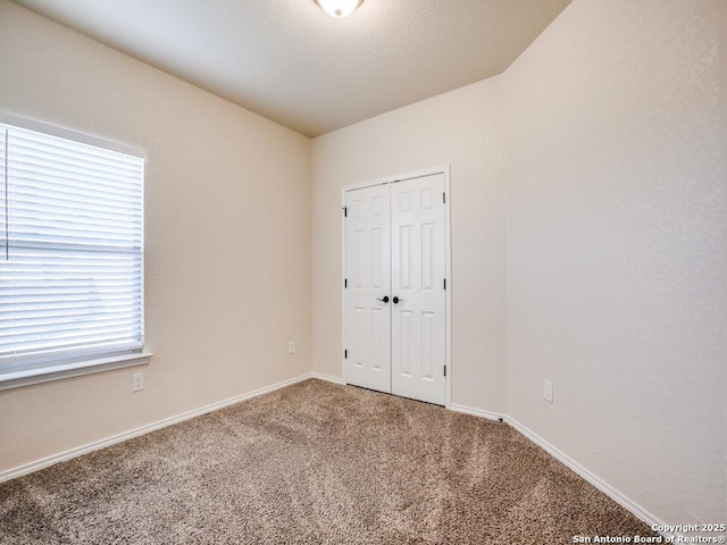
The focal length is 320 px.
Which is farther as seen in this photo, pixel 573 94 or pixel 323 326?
pixel 323 326

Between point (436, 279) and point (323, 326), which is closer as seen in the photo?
point (436, 279)

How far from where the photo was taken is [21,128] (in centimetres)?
188

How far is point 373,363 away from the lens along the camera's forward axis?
3287mm

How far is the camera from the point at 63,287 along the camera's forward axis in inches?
80.4

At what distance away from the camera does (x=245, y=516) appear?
154cm

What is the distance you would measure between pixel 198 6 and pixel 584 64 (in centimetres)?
227

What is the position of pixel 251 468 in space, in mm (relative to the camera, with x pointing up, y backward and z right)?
(-1192, -1936, -681)

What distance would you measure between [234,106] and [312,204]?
1.25m

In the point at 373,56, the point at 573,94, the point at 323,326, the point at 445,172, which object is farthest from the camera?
the point at 323,326

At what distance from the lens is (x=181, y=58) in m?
2.34

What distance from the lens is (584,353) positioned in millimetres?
1836

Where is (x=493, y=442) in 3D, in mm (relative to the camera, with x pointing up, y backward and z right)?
(-1185, -2221, 908)

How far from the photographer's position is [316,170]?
148 inches

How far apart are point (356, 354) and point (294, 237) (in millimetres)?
1464

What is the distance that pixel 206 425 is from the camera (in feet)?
8.27

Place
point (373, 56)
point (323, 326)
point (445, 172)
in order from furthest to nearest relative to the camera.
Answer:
point (323, 326) → point (445, 172) → point (373, 56)

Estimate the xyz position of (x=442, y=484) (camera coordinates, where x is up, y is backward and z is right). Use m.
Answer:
(-1.18, -1.77, 0.44)

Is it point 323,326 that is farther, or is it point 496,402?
point 323,326

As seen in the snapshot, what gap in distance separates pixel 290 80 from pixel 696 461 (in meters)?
3.33

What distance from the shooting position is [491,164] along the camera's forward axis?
2.62 metres

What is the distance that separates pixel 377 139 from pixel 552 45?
1.62 m

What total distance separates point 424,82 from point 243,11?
1442 millimetres
